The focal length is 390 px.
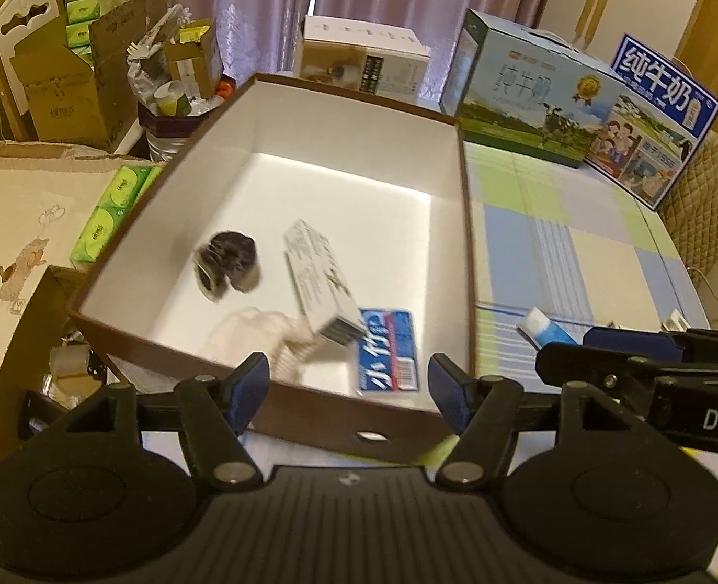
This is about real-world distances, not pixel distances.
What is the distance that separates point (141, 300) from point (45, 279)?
354 mm

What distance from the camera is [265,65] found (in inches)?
52.00

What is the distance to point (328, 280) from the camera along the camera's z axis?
0.297 meters

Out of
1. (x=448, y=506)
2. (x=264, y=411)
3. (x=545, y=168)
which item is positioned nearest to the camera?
(x=448, y=506)

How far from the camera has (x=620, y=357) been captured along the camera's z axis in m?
0.129

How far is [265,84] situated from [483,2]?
1156mm

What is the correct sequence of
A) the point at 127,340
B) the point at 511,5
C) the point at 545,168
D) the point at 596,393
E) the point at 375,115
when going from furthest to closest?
the point at 511,5
the point at 545,168
the point at 375,115
the point at 127,340
the point at 596,393

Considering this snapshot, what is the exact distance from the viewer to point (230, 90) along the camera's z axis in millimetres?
954

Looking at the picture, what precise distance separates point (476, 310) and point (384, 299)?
0.139 metres

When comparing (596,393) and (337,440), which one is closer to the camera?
(596,393)

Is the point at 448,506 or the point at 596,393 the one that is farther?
the point at 596,393

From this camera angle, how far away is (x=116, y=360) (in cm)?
21.1

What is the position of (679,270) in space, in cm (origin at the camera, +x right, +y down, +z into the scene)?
(54.4, -2.4, 49.5)

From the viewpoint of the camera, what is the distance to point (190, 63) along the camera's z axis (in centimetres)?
78.3

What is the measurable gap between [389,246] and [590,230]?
32.6cm

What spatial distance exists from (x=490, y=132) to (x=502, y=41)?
155 millimetres

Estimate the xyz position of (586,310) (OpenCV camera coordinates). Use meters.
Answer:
(0.269, 0.026, 0.405)

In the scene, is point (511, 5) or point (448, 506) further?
point (511, 5)

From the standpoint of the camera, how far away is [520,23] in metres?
1.057

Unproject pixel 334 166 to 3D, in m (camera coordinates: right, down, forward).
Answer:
(-0.030, -0.152, 0.454)

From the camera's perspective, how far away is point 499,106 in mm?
509

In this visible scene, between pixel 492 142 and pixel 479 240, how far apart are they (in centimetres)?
22.8

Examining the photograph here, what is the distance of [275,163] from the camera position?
449 mm
